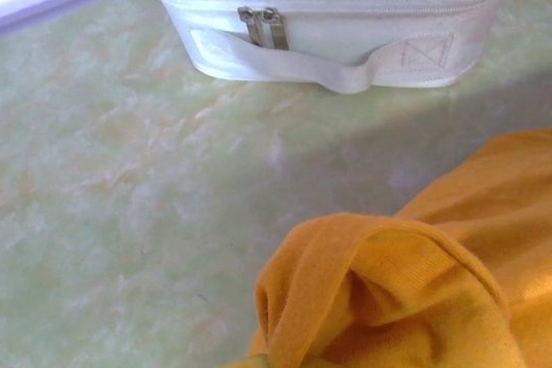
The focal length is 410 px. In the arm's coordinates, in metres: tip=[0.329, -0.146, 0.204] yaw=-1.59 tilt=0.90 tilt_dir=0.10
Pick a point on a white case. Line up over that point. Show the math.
White case: pixel (349, 32)
Spot straight below the gripper: (281, 349)
Gap right in the picture ≈ 0.027 m
Gap up in the picture ≈ 0.215 m
Picture right, in the arm's axes = (cos(yaw), sin(yaw)) = (cos(-1.59), sin(-1.59)) = (-0.019, -1.000)
Picture up, in the arm's axes = (-sin(yaw), cos(yaw)) = (1.000, -0.019)
Move = gap right · picture right + gap up · picture up = 0.027 · (-0.019, -1.000) + 0.215 · (1.000, -0.019) = (0.214, -0.031) m
New position = tip + move = (0.329, -0.146) + (0.214, -0.031) = (0.543, -0.177) m
Distance to move = √(0.214² + (-0.031)²) = 0.216 m
Lined up before the move (within 0.02 m)? 0.216 ≥ 0.02, so no
